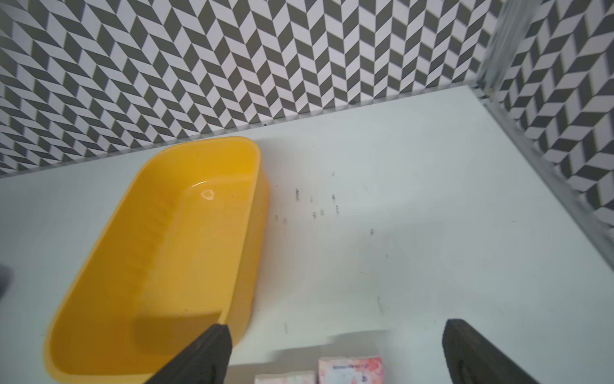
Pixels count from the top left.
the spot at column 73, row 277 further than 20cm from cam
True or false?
True.

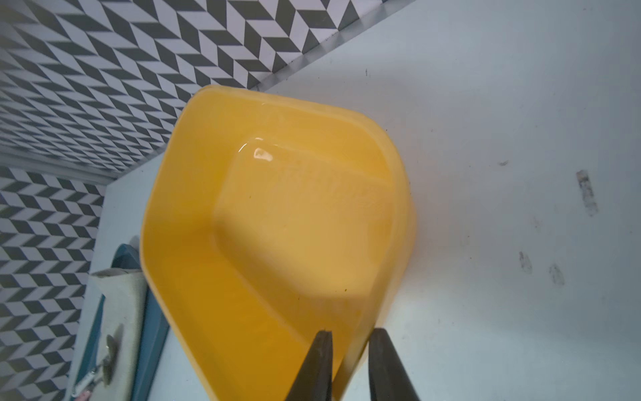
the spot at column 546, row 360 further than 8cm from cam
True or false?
True.

